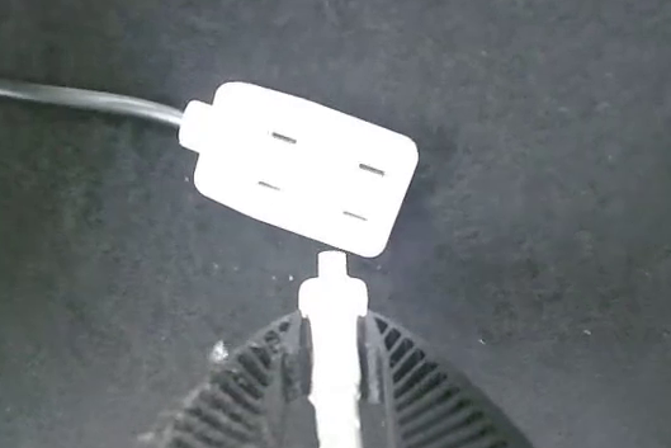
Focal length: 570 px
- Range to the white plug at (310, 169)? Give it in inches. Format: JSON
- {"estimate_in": 5.3}
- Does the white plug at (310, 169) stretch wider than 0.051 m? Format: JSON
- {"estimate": false}
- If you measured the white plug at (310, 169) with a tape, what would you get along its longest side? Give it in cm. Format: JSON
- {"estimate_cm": 5.8}
